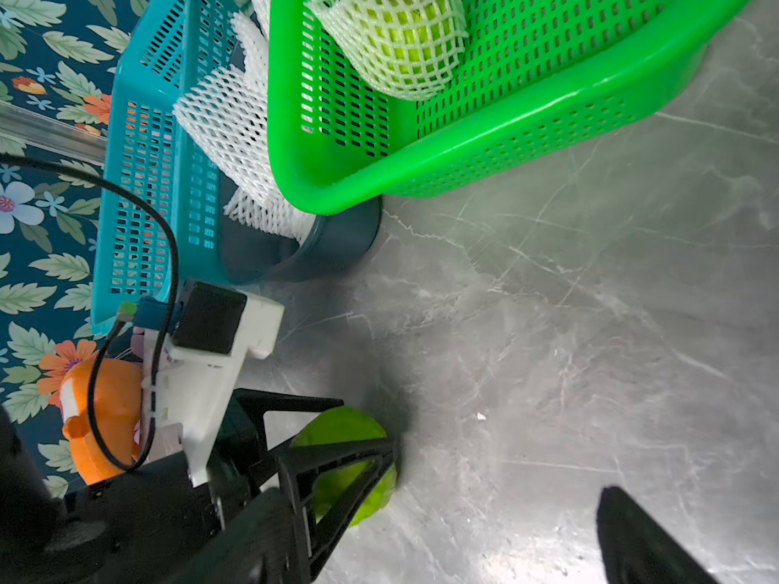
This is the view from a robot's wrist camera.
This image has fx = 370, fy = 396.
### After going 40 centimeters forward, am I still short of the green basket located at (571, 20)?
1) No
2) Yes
1) No

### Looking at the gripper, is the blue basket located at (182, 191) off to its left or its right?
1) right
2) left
2) left

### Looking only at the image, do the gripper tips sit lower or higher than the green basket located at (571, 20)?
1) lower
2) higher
1) lower

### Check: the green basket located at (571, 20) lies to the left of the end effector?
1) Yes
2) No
2) No

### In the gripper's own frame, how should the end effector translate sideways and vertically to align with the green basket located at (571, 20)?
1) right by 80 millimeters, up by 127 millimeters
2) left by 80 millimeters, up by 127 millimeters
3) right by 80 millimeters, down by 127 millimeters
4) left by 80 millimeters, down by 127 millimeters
1) right by 80 millimeters, up by 127 millimeters

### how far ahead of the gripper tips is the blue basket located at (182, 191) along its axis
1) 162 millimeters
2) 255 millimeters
2) 255 millimeters

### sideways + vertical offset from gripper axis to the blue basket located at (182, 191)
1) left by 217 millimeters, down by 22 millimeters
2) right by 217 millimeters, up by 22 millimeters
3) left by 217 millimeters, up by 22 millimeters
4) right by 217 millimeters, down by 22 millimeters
3) left by 217 millimeters, up by 22 millimeters

